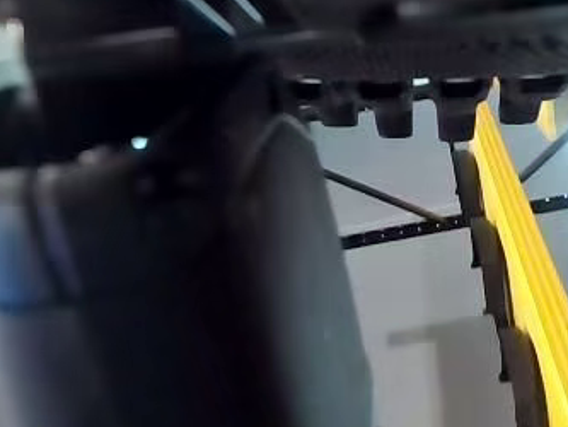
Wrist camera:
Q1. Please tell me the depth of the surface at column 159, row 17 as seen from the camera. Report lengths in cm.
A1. 6.1

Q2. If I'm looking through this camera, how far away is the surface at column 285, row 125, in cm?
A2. 6.8

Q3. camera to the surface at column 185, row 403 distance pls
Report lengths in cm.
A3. 5.5

